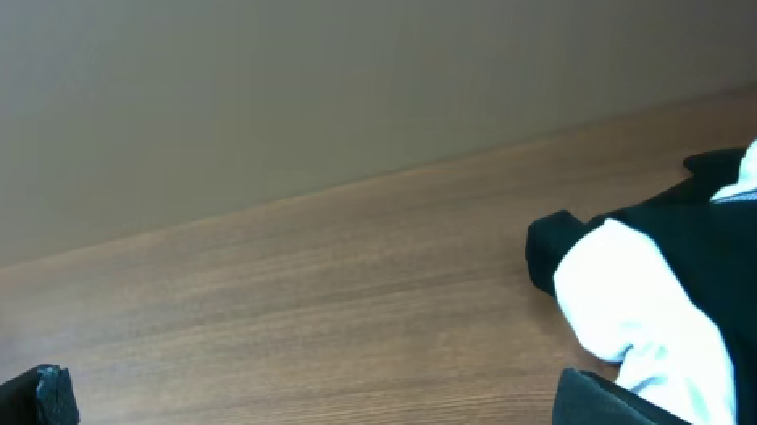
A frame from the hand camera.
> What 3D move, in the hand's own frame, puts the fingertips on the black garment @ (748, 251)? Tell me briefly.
It's 26.6cm right, 9.1cm down and 20.8cm forward in the gripper's frame.
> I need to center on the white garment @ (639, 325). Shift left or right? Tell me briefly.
Pretty sure it's right.
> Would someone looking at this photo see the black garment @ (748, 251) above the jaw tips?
Yes.
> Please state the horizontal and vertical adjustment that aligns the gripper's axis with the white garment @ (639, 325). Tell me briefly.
Move the gripper 17.6cm right and 10.9cm down.
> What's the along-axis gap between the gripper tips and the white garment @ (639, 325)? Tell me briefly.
The white garment @ (639, 325): 15.9cm.
